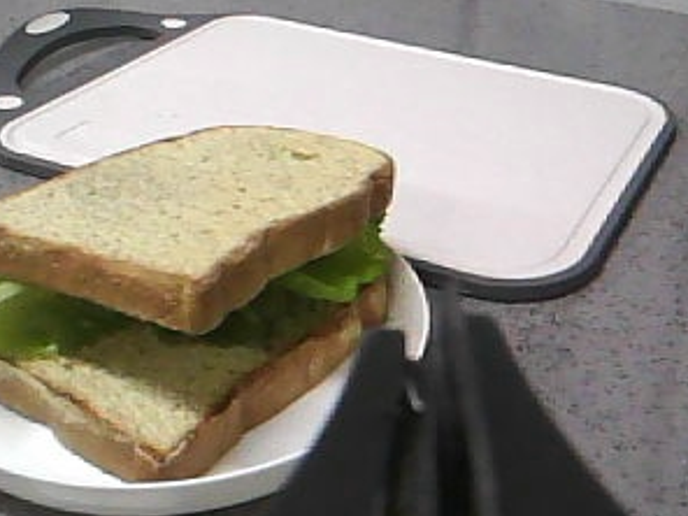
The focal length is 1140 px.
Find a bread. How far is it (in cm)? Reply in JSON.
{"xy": [168, 231], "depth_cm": 37.5}
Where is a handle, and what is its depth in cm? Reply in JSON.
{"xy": [3, 101], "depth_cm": 61.2}
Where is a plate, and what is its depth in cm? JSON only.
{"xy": [12, 452], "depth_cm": 36.9}
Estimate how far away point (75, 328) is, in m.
0.393
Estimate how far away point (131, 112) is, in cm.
60.8
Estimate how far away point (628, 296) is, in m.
0.479
